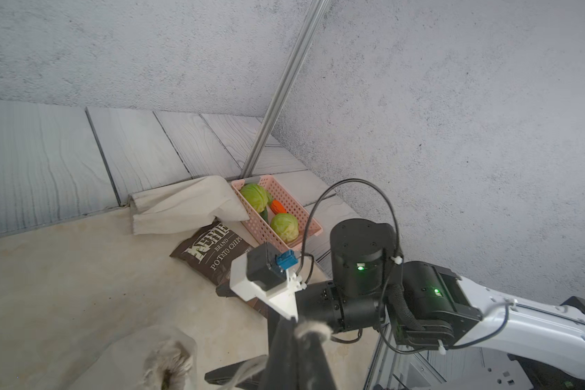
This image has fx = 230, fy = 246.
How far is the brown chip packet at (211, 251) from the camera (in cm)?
59.0
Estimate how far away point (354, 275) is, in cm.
21.7
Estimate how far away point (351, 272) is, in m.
0.21
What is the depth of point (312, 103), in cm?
79.3
